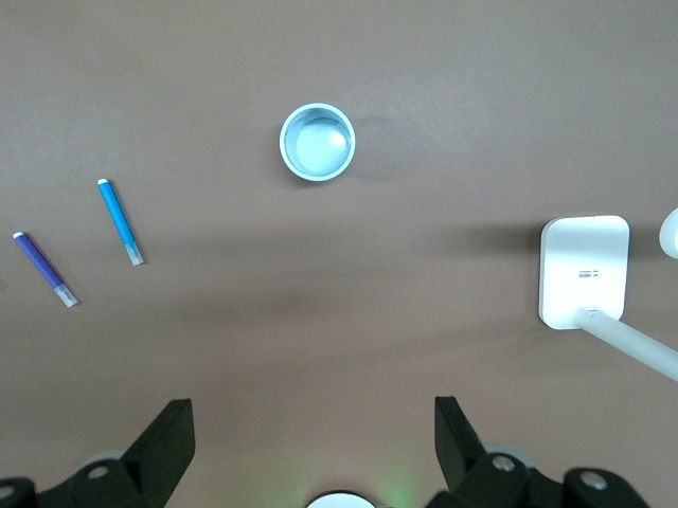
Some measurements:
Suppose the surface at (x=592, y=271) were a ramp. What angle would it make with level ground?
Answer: Roughly 2°.
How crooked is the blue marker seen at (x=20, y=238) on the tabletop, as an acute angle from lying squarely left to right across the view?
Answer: Roughly 60°.
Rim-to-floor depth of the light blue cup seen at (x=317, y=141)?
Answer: Roughly 9.0cm.
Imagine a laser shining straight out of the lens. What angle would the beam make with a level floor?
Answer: Roughly 77°.
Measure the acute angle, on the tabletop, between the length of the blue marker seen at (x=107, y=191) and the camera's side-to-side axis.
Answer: Roughly 73°.
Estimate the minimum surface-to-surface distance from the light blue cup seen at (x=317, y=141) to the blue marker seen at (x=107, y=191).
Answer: Roughly 26.2cm.
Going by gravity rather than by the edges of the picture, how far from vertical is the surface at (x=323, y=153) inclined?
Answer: Roughly 89°.
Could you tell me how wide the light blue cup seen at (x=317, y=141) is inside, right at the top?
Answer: Roughly 8.1cm.
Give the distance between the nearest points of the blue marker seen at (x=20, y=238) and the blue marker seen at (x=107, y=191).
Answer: Roughly 11.2cm.
